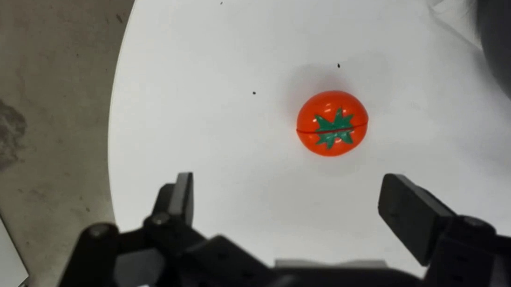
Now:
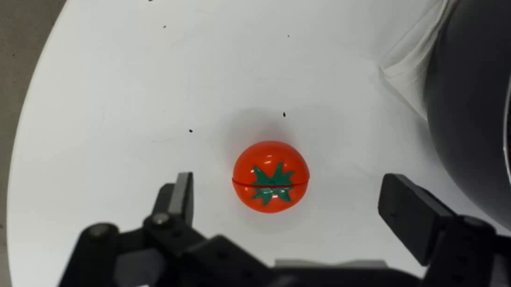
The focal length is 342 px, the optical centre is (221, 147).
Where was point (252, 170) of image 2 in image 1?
[314, 119]
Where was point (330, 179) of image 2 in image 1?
[389, 120]
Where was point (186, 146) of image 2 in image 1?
[251, 106]
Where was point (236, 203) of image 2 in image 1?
[302, 150]
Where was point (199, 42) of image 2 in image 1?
[253, 11]
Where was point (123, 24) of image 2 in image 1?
[186, 7]
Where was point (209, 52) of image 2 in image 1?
[263, 19]
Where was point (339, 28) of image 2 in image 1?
out of view
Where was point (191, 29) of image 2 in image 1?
[245, 0]
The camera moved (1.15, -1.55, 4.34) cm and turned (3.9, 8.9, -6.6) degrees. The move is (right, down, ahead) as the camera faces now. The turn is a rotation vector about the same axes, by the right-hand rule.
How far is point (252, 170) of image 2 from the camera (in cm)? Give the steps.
Same point in image 1: (314, 119)
Lens distortion: small
With the camera's turn undone = (314, 119) rotated by (-3.9, -8.9, 6.6) degrees = (260, 150)
Disparity in y = 150 - 170 = -20 px
Pixels from centre = 150 - 147 = 3 px
Depth = (focal length * move down - pixels from centre * move ahead) / disparity = (342 * (-1.55) - 3 * 4.34) / (-20) = (-530.1 - 13.02) / (-20) = -543.12 / (-20) = 27.2 cm
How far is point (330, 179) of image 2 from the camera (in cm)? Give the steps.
Same point in image 1: (389, 120)
Lens distortion: small
With the camera's turn undone = (389, 120) rotated by (-3.9, -8.9, 6.6) degrees = (328, 160)
Disparity in y = 160 - 179 = -19 px
Pixels from centre = 160 - 147 = 13 px
Depth = (focal length * move down - pixels from centre * move ahead) / disparity = (342 * (-1.55) - 13 * 4.34) / (-19) = (-530.1 - 56.42) / (-19) = -586.52 / (-19) = 30.9 cm
